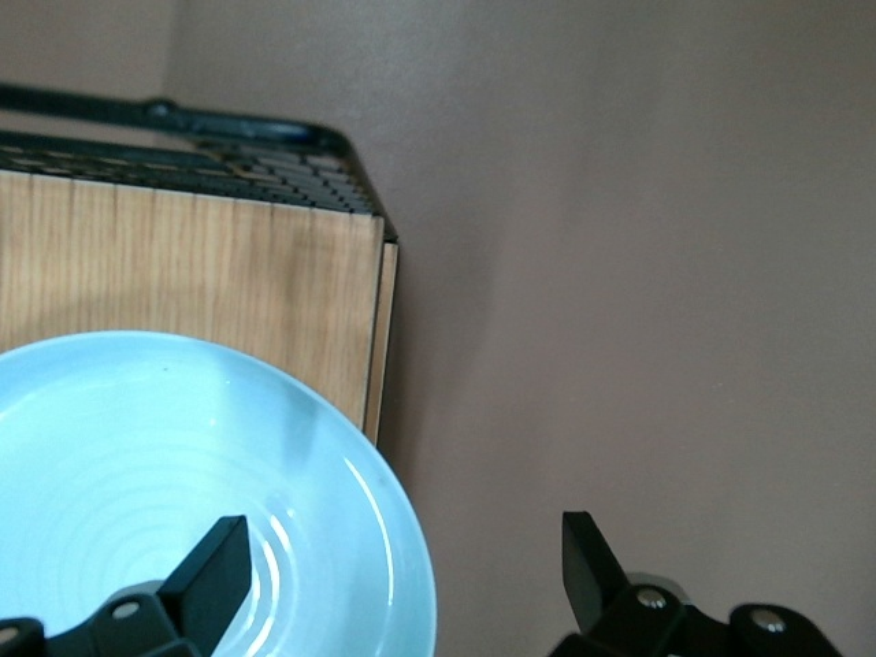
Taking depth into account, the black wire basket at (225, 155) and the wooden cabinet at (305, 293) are 3.0 inches apart.
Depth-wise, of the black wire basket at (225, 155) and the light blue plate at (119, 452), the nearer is the black wire basket.
